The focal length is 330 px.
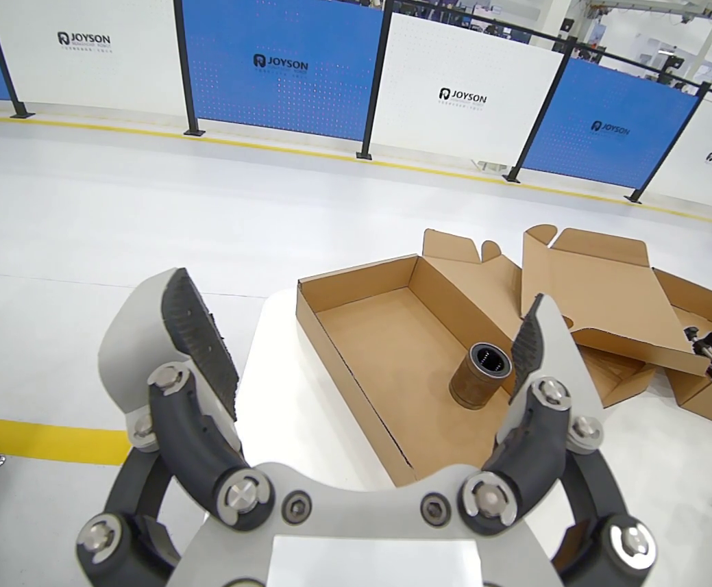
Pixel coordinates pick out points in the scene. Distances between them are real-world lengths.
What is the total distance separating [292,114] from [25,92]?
1997 millimetres

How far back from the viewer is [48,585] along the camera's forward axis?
2.207 feet

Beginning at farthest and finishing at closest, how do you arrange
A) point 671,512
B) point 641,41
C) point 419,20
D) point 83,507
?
point 641,41 > point 419,20 > point 83,507 > point 671,512

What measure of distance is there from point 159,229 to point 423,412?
5.436ft

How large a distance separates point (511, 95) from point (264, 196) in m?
2.071

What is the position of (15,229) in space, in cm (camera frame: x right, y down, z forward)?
(-156.1, -28.7, 141.2)

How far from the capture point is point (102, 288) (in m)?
1.284

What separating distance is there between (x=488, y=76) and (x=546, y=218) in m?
1.173

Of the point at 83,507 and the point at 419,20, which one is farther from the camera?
the point at 419,20

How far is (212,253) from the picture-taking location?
154.4 centimetres

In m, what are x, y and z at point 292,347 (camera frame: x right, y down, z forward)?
(-0.081, 0.069, 0.425)

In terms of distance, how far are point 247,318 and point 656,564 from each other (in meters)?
1.269

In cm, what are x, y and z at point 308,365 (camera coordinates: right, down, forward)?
(-5.8, 8.8, 41.0)

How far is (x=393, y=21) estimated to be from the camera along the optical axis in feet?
6.895

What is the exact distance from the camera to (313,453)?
1.105ft

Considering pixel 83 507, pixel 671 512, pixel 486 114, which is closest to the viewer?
pixel 671 512

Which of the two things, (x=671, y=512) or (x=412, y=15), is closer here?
(x=671, y=512)

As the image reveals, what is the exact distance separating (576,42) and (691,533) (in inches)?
118.95

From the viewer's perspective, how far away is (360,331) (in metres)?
0.464

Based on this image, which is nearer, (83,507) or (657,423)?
(657,423)

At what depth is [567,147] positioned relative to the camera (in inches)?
106.21

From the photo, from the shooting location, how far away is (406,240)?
1.901 m

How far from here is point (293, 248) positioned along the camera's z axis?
167.3 cm
